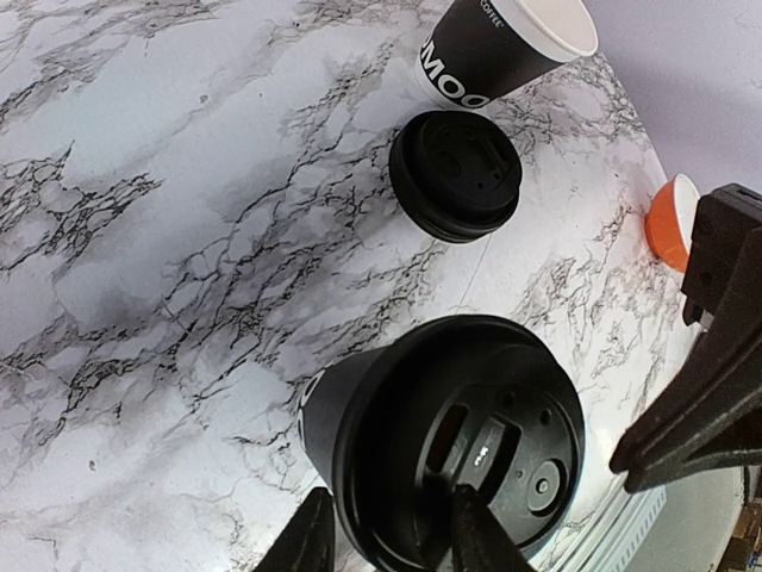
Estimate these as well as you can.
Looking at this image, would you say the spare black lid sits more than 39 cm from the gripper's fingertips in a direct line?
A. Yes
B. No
B. No
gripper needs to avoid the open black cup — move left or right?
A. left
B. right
A. left
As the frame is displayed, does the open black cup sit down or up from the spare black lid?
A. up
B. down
A. up
